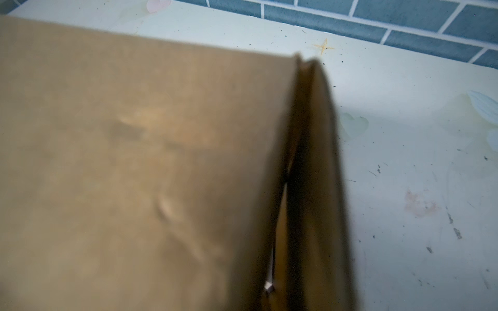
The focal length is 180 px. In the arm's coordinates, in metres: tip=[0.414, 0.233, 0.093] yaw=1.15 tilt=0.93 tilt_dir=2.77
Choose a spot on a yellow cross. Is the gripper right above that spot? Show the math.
Yellow cross: at (322, 47)
Spot straight below the gripper: (257, 260)
Error right in the image ≈ 0.107 m
Error up in the image ≈ 0.276 m
Image right, in the arm's axes = (cos(yaw), sin(yaw)) = (cos(1.15), sin(1.15)) = (0.408, 0.913)
Image up, in the arm's axes = (-sin(yaw), cos(yaw)) = (-0.913, 0.408)
Move = error right × image right + error up × image up = 0.107 × (0.408, 0.913) + 0.276 × (-0.913, 0.408) = (-0.208, 0.210) m
Target = tip + move = (0.414, 0.233) + (-0.208, 0.210) = (0.206, 0.443) m
Distance to move = √((-0.208)² + 0.210²) = 0.296 m
Lined up (within 0.02 m)? 0.296 ≥ 0.02, so no
